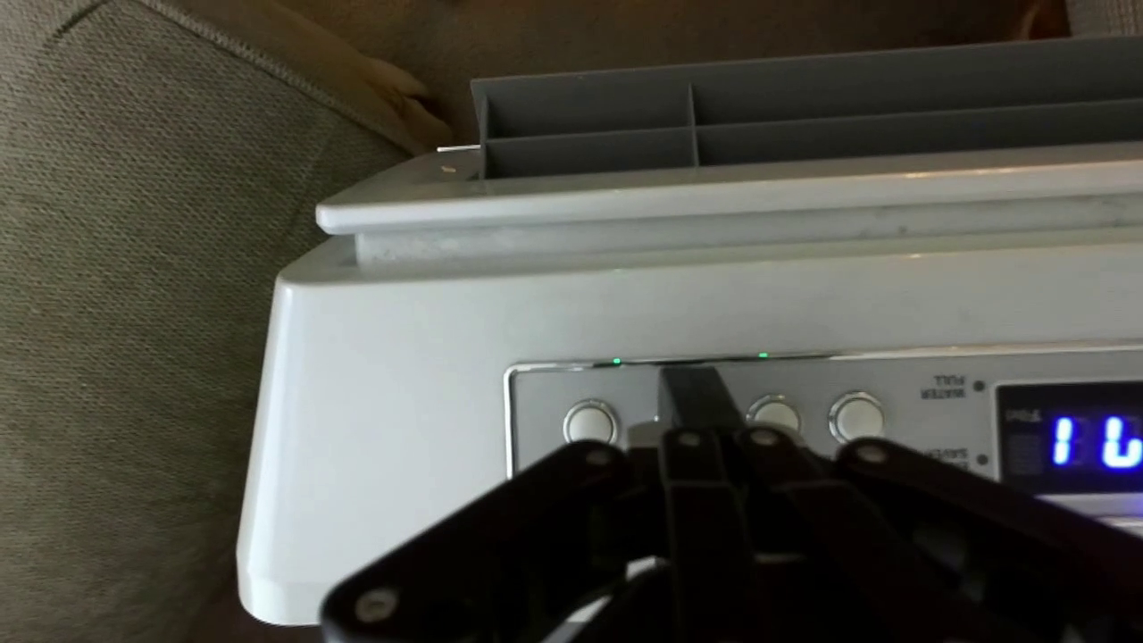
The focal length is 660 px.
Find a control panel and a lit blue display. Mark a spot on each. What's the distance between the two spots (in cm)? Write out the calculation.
Control panel: pixel (902, 375), depth: about 17.9 cm
Lit blue display: pixel (1085, 438), depth: about 17.5 cm
Offset in the image plane: about 5.0 cm
Depth offset = 17.9 - 17.5 = 0.4 cm
Total distance = sqrt(offset in the image plane^2 + depth offset^2) = sqrt(5.0^2 + 0.4^2) = 5.0 cm
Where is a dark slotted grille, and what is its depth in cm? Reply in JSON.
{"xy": [803, 112], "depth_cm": 24.1}
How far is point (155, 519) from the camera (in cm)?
38.4
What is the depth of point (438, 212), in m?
0.20
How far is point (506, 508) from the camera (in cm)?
10.4
